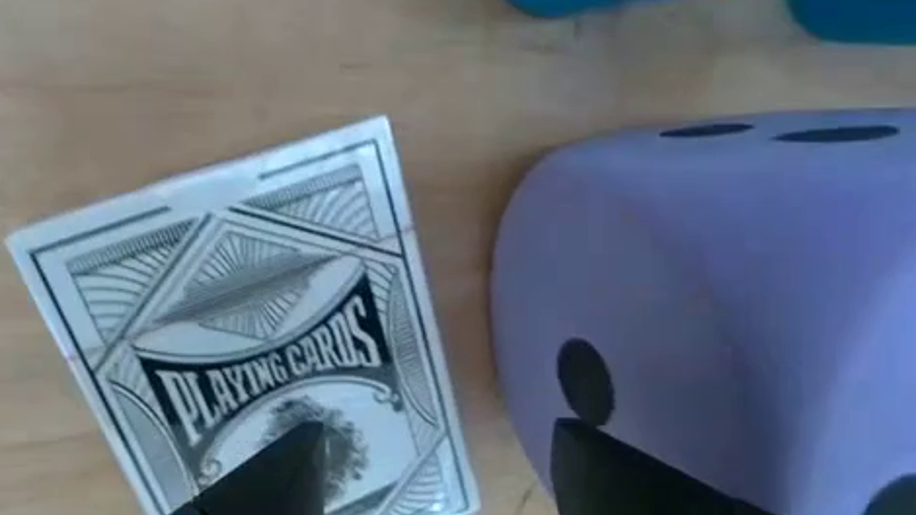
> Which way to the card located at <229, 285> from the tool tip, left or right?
left
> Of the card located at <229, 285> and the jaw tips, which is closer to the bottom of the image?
the jaw tips
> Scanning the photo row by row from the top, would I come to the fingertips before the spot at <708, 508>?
yes
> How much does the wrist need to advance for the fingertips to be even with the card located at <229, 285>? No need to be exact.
0.01 m
